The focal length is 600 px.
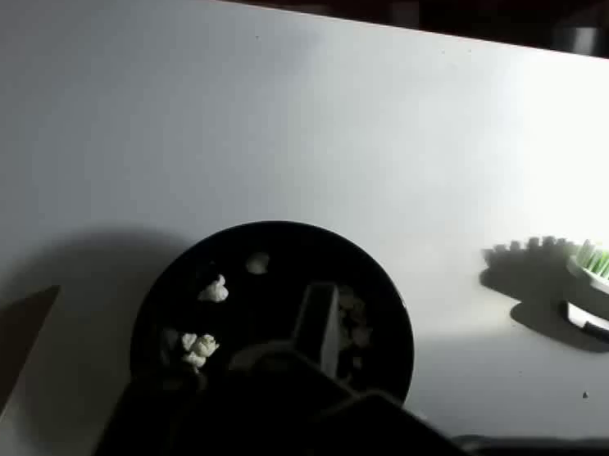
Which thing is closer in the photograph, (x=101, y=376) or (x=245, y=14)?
(x=245, y=14)

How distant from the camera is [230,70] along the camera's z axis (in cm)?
43.1

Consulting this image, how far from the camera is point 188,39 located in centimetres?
42.9

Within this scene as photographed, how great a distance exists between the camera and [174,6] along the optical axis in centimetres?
42.7

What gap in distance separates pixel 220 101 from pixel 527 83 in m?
0.22

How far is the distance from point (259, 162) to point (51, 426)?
24.4cm

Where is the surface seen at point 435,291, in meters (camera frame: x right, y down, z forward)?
(0.099, 0.048, 0.445)

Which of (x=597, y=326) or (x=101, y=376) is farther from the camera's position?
(x=101, y=376)

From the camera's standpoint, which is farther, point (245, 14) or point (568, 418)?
point (568, 418)

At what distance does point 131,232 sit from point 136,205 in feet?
0.06

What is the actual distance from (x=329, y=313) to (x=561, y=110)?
36.1 cm

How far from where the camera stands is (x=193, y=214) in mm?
442

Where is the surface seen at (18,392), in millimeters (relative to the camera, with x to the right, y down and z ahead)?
(-201, 118, 457)

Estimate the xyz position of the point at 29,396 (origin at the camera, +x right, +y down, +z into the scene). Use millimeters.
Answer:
(-194, 121, 458)

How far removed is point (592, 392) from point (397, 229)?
0.21 m

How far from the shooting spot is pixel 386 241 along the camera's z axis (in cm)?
44.1

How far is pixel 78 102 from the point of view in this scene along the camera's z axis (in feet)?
1.43

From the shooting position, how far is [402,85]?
16.91 inches

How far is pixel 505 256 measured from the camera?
44.1cm

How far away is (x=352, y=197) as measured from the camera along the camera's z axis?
43.9 cm

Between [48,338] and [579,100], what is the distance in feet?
1.39
